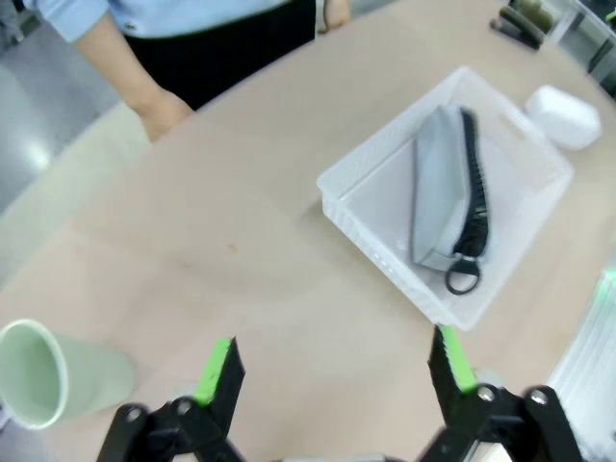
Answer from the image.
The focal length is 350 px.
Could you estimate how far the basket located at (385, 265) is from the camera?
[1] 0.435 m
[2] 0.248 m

[1]

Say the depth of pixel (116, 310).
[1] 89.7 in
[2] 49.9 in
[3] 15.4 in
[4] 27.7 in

[3]

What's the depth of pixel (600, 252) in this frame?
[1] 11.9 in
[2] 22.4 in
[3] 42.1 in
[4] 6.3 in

[2]

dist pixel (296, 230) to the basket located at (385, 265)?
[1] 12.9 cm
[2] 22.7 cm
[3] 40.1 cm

[1]

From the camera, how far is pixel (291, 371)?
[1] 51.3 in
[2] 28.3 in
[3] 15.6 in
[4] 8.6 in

[3]

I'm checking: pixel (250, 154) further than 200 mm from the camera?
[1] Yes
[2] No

[1]

